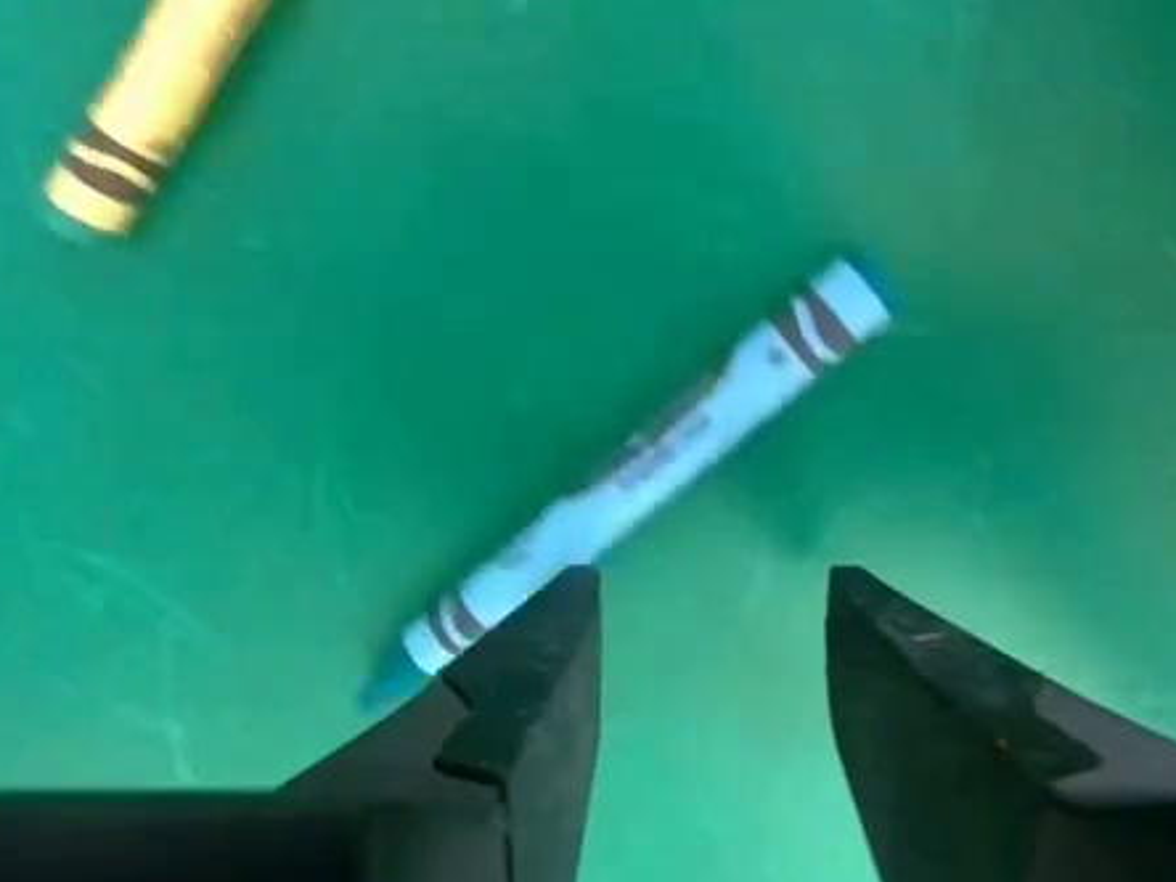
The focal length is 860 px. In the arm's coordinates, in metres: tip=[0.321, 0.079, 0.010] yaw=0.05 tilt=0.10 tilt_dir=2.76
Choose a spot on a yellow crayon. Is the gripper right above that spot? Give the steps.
Yellow crayon: pixel (165, 94)
Where the gripper would land: (729, 573)
Gap right in the picture ~ -0.066 m
Gap up in the picture ~ 0.061 m
Picture right, in the arm's axes = (cos(yaw), sin(yaw)) = (cos(0.05), sin(0.05)) = (0.999, 0.050)
Picture up, in the arm's axes = (-sin(yaw), cos(yaw)) = (-0.050, 0.999)
Move = gap right * picture right + gap up * picture up = -0.066 * (0.999, 0.050) + 0.061 * (-0.050, 0.999) = (-0.069, 0.058) m
New position = tip + move = (0.321, 0.079) + (-0.069, 0.058) = (0.252, 0.137) m
Distance to move = sqrt((-0.069)**2 + 0.058**2) = 0.090 m
Lined up (within 0.02 m)? 0.090 >= 0.02, so no
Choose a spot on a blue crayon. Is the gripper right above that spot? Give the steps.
Blue crayon: pixel (642, 475)
Where the gripper would land: (729, 573)
Gap right in the picture ~ -0.011 m
Gap up in the picture ~ 0.015 m
Picture right, in the arm's axes = (cos(yaw), sin(yaw)) = (cos(0.05), sin(0.05)) = (0.999, 0.050)
Picture up, in the arm's axes = (-sin(yaw), cos(yaw)) = (-0.050, 0.999)
Move = gap right * picture right + gap up * picture up = -0.011 * (0.999, 0.050) + 0.015 * (-0.050, 0.999) = (-0.012, 0.014) m
New position = tip + move = (0.321, 0.079) + (-0.012, 0.014) = (0.309, 0.093) m
Distance to move = sqrt((-0.012)**2 + 0.014**2) = 0.018 m
Lined up (within 0.02 m)? 0.018 < 0.02, so yes
